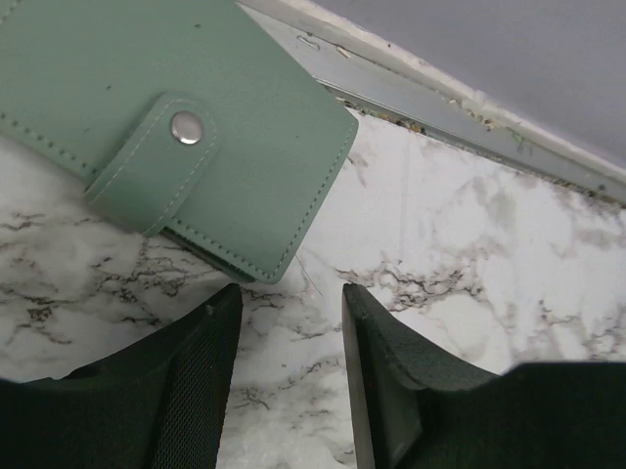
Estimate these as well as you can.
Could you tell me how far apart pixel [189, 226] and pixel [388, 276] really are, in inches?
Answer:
Estimated: 4.0 inches.
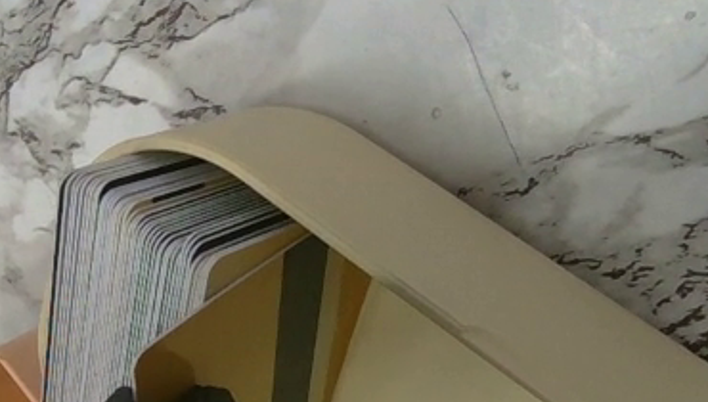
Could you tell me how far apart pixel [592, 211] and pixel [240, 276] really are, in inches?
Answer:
Estimated: 2.6 inches.
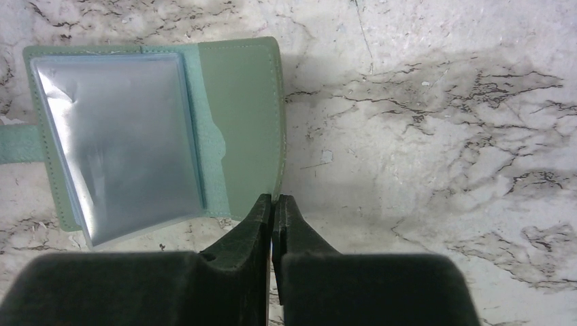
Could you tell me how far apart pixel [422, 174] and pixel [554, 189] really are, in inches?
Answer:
Estimated: 2.7 inches.
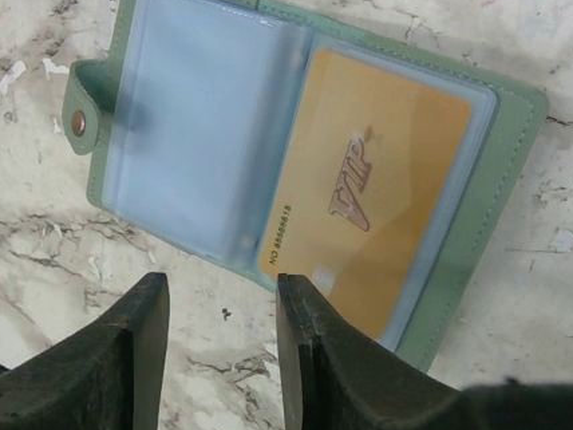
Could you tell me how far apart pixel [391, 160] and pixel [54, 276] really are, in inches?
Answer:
Estimated: 7.4 inches.
